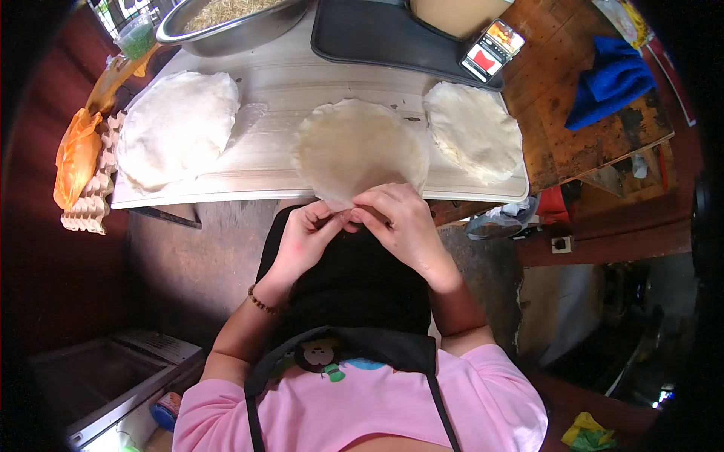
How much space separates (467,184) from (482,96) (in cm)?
21.5

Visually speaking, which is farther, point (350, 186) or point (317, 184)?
point (350, 186)

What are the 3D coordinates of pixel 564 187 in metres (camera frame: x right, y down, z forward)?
(0.754, -0.140, 0.578)

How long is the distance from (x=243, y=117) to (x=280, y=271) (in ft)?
0.83

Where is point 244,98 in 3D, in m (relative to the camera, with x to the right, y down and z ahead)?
(-0.207, -0.234, 0.341)

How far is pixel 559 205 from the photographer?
1.983 ft

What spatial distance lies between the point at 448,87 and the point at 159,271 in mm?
1430

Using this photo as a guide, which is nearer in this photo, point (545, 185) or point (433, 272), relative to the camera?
point (433, 272)

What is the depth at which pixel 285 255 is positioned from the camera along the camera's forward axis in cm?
27.3

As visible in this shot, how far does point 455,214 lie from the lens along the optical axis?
0.71 metres

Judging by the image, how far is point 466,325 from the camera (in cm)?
31.9

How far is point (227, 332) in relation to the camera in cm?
28.5

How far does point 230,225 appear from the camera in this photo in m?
1.00

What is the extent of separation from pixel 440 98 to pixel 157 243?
1408 millimetres

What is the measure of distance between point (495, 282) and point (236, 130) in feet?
4.51

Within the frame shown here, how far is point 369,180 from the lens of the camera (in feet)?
1.11

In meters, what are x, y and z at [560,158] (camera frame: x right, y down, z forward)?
(0.366, -0.122, 0.281)

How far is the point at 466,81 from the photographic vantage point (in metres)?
0.39

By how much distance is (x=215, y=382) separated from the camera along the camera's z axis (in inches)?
7.46

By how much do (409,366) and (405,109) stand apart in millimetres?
387

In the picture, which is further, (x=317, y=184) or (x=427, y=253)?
(x=317, y=184)
